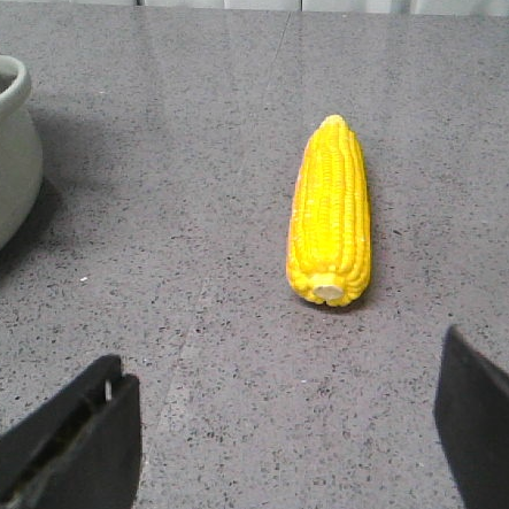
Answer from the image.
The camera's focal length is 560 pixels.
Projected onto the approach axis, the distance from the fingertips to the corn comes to 21.3 centimetres.
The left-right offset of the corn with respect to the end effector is 2.8 centimetres right.
